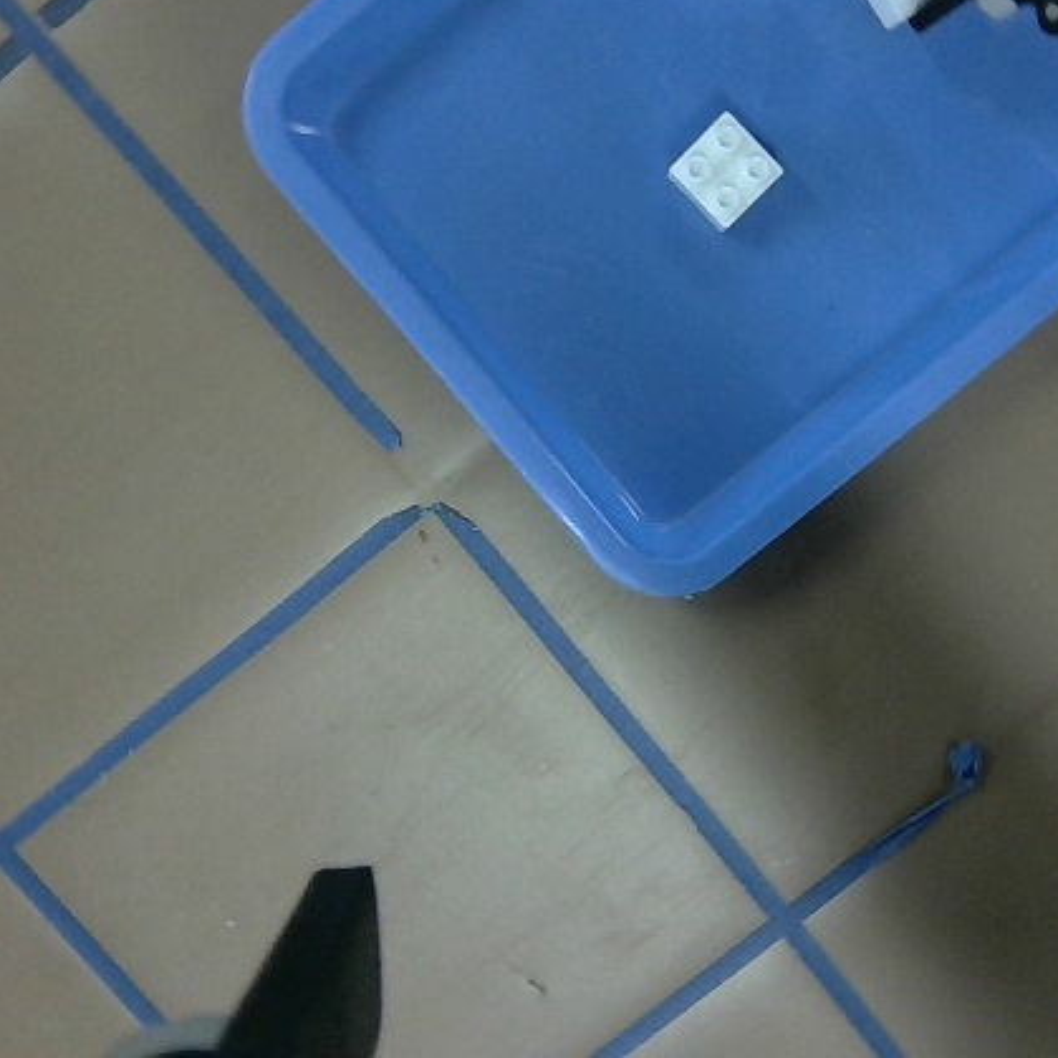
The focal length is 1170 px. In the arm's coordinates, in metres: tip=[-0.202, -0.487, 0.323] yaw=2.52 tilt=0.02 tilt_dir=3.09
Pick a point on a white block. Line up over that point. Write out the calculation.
White block: pixel (725, 172)
Going straight down, the gripper lands at: (668, 518)
Gap right in the image ≈ 0.022 m
Gap up in the image ≈ 0.139 m
Image right, in the arm's axes = (cos(yaw), sin(yaw)) = (cos(2.52), sin(2.52)) = (-0.813, 0.582)
Image up, in the arm's axes = (-sin(yaw), cos(yaw)) = (-0.582, -0.813)
Move = gap right · image right + gap up · image up = 0.022 · (-0.813, 0.582) + 0.139 · (-0.582, -0.813) = (-0.099, -0.100) m
Target = tip + move = (-0.202, -0.487) + (-0.099, -0.100) = (-0.301, -0.587) m
Length of the move = √((-0.099)² + (-0.100)²) = 0.141 m
Lined up before moving (within 0.02 m)? 0.141 ≥ 0.02, so no
